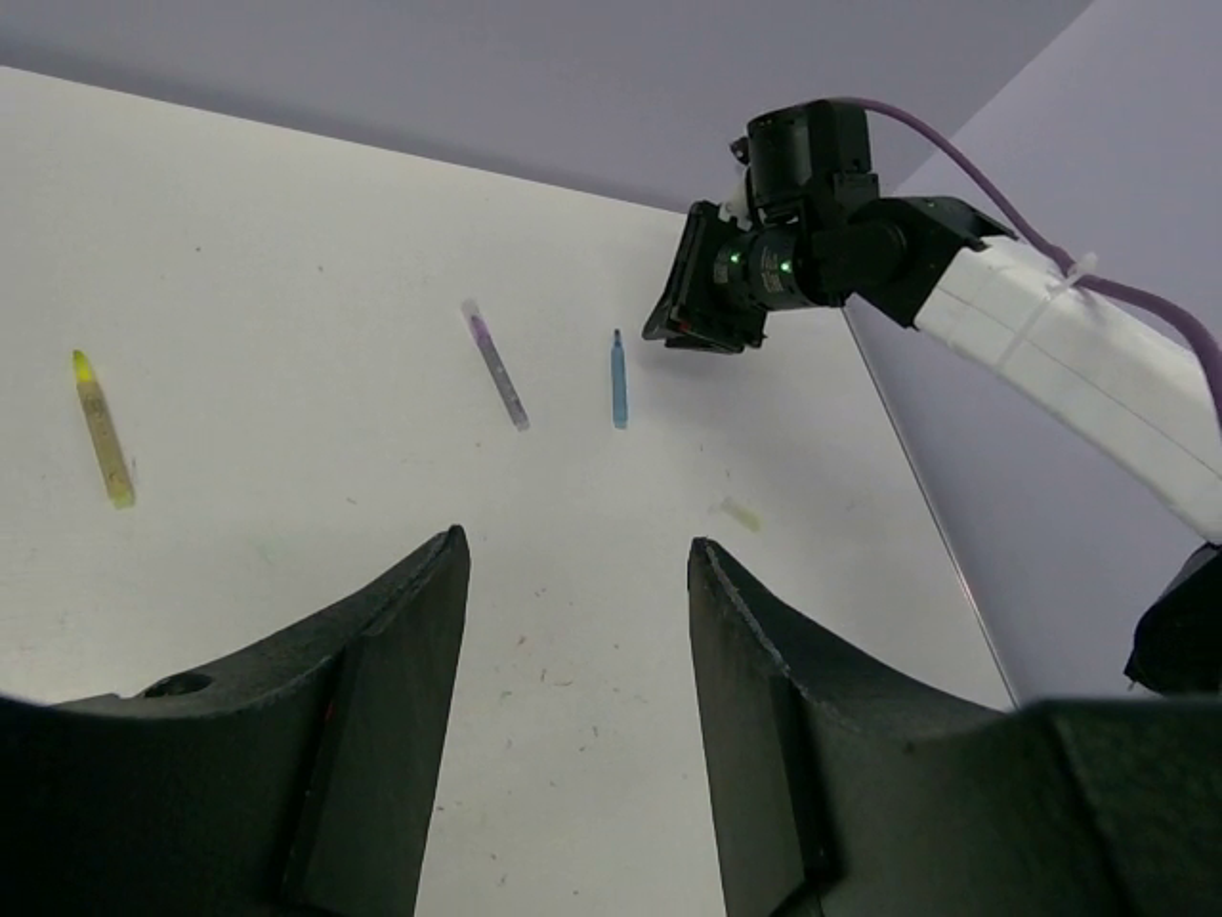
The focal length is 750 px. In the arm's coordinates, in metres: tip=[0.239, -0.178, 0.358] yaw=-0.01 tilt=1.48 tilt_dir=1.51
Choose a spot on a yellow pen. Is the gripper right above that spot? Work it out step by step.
Yellow pen: pixel (105, 428)
Where the gripper would land: (281, 797)
Error right in the picture ≈ -0.148 m
Error up in the picture ≈ 0.189 m
Picture right, in the arm's axes = (cos(yaw), sin(yaw)) = (cos(-0.01), sin(-0.01)) = (1.000, -0.010)
Picture up, in the arm's axes = (-sin(yaw), cos(yaw)) = (0.010, 1.000)
Move = error right × picture right + error up × picture up = -0.148 × (1.000, -0.010) + 0.189 × (0.010, 1.000) = (-0.146, 0.190) m
Target = tip + move = (0.239, -0.178) + (-0.146, 0.190) = (0.093, 0.012) m
Length of the move = √((-0.146)² + 0.190²) = 0.240 m
Lined up (within 0.02 m)? 0.240 ≥ 0.02, so no
